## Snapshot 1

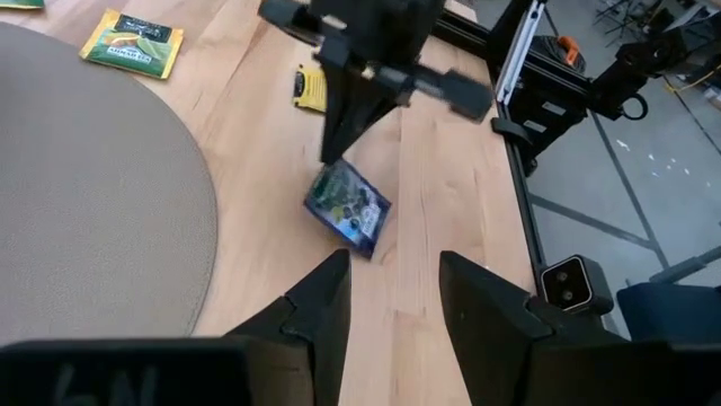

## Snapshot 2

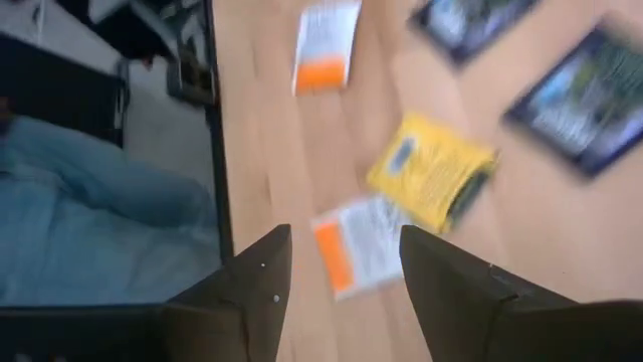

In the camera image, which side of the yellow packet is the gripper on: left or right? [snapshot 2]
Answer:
Left
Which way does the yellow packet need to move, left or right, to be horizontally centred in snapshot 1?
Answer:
Right
